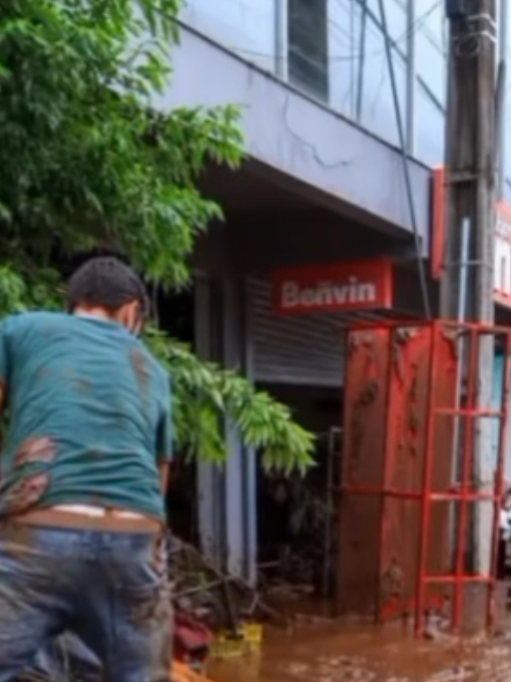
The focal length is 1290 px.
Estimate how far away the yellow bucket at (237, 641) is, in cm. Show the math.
Edges: (213, 643), (263, 636)
True size ≈ 29.8 cm
Size in pixels = √((263 − 213)² + (643 − 636)²) = 50 px
Depth = focal length × true size / size in pixels = 1290 × 29.8 / 50 = 768.8 cm
